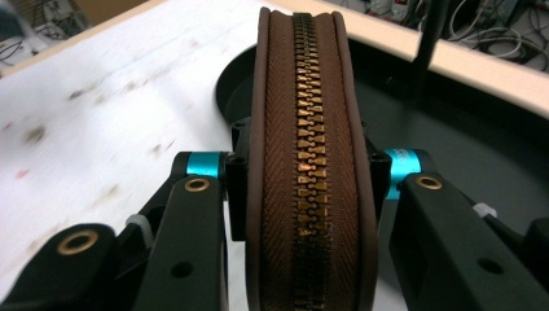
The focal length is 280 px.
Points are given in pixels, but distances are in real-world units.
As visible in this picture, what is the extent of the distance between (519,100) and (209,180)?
11.39 inches

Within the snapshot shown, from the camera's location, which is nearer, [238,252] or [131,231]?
[131,231]

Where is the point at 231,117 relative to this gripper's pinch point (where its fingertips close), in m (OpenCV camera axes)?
(-0.049, -0.045, 0.156)

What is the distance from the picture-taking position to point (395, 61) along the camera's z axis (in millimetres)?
238

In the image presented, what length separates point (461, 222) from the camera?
6.0cm

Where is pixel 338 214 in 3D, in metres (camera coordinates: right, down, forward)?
(0.017, 0.015, 0.073)

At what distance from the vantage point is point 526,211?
17.0 centimetres

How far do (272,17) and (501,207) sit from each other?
0.590ft

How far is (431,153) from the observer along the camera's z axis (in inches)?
8.12

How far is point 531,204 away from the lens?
0.566 ft

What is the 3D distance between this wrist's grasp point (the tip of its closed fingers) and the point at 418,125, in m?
0.158

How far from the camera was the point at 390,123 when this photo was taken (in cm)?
23.1

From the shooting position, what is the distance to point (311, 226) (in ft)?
0.236

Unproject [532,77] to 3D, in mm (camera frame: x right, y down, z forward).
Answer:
(237, -72, 255)

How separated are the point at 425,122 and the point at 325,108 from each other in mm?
174

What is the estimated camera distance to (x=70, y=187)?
0.252 metres

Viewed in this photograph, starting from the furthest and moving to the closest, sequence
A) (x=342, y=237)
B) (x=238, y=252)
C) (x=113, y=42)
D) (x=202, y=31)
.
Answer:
1. (x=113, y=42)
2. (x=202, y=31)
3. (x=238, y=252)
4. (x=342, y=237)

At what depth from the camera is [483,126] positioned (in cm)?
20.8

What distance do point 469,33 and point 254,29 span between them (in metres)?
1.306

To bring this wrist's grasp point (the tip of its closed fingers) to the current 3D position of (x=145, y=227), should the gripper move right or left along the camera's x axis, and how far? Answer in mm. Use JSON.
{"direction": "left", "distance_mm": 42}

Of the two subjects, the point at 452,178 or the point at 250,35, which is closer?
the point at 452,178

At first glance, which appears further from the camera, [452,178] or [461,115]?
[461,115]

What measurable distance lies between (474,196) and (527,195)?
3.0 centimetres

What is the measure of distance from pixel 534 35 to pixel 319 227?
5.369 ft

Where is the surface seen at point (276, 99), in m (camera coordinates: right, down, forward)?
(0.001, -0.018, 0.087)

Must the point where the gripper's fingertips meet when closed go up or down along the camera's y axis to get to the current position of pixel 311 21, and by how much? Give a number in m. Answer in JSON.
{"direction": "up", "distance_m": 0.060}

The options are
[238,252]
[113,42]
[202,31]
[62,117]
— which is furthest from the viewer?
[113,42]
